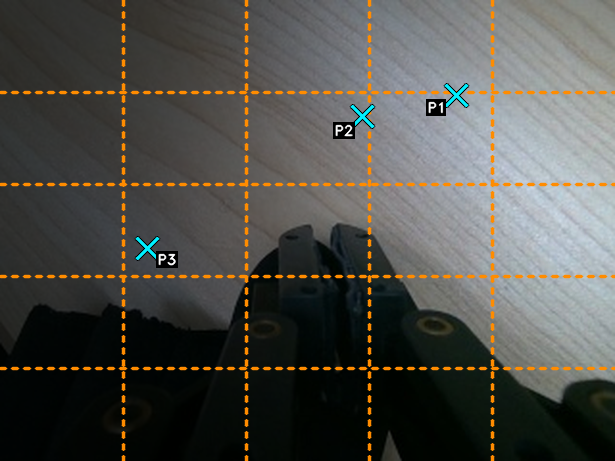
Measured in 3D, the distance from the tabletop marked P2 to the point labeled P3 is 72 mm.
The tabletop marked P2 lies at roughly 118 mm from the camera.
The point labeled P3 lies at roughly 119 mm from the camera.
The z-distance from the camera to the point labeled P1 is 117 mm.
